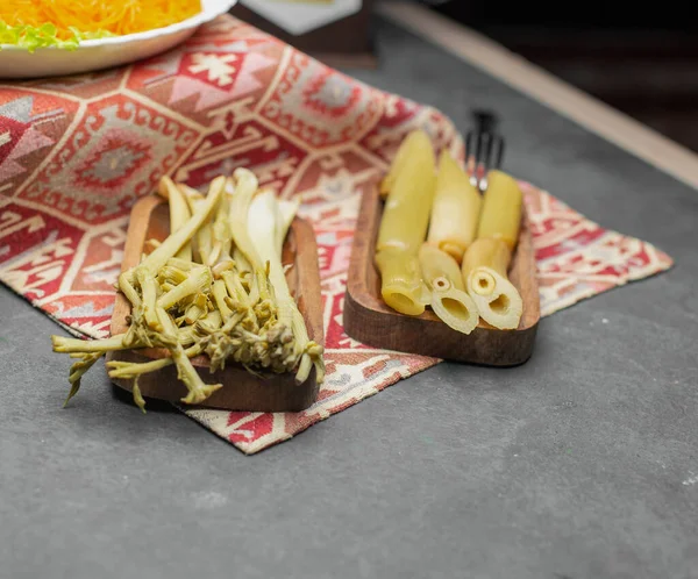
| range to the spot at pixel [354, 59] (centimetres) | 154.5 |
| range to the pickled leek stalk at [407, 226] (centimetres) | 109.8 |
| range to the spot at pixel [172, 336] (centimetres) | 91.3 |
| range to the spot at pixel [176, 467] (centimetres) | 91.1 |
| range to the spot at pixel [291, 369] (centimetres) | 92.7 |
